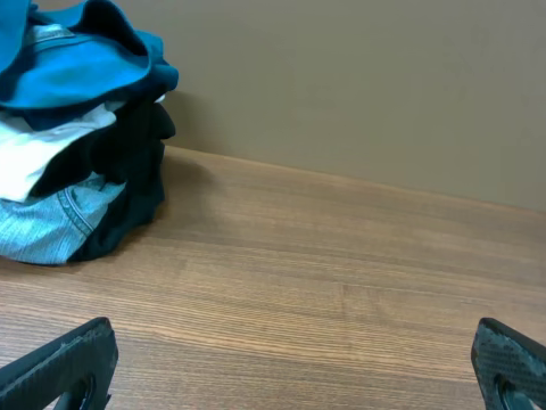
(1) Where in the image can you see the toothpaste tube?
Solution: I don't see any toothpaste tube in this image.
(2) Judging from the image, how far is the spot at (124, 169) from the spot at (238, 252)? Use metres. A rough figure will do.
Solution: 0.15 metres
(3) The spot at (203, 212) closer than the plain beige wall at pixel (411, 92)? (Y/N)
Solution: Y
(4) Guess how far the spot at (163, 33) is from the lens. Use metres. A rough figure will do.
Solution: 0.54 metres
